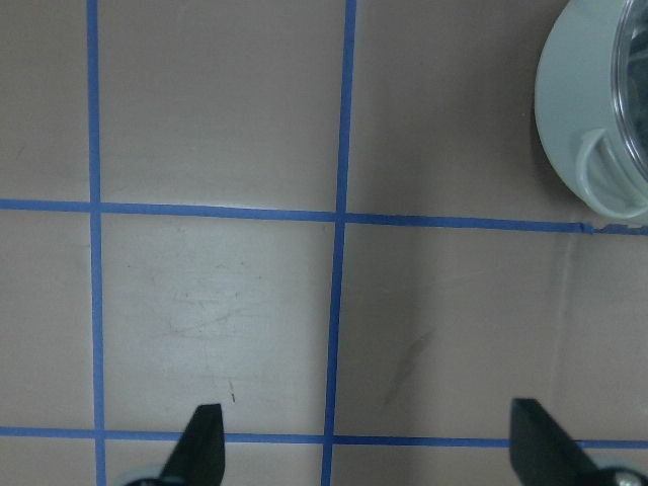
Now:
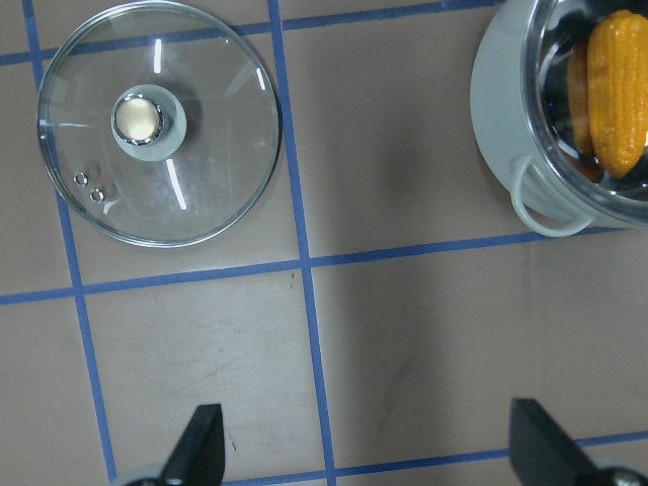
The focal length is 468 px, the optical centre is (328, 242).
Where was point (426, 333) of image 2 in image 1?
[450, 309]
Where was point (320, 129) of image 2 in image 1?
[380, 79]
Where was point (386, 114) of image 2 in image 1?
[449, 76]
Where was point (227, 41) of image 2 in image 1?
out of view
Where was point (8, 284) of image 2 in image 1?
[20, 188]
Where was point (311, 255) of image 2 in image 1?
[347, 210]
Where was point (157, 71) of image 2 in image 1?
out of view
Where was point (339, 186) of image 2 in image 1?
[389, 143]
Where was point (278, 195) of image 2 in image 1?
[325, 142]
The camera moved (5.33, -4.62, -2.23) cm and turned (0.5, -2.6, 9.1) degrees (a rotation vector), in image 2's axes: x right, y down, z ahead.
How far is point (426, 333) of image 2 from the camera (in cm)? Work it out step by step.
Same point in image 1: (450, 309)
Lens distortion: small
With the camera's turn undone = (450, 309) rotated by (-0.5, 2.6, -9.1) degrees = (483, 292)
Shift in x = 483 - 426 = 57 px
Pixels from centre = 483 - 328 = 155 px
Depth = (focal length * move right - pixels from centre * move ahead) / shift = (468 * 5.33 - 155 * (-2.23)) / 57 = (2494.44 - (-345.65)) / 57 = 2840.09 / 57 = 49.8 cm
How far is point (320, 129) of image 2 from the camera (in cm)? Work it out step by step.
Same point in image 1: (380, 79)
Lens distortion: small
With the camera's turn undone = (380, 79) rotated by (-0.5, 2.6, -9.1) degrees = (375, 75)
Shift in x = 375 - 320 = 55 px
Pixels from centre = 375 - 328 = 47 px
Depth = (focal length * move right - pixels from centre * move ahead) / shift = (468 * 5.33 - 47 * (-2.23)) / 55 = (2494.44 - (-104.81)) / 55 = 2599.25 / 55 = 47.3 cm
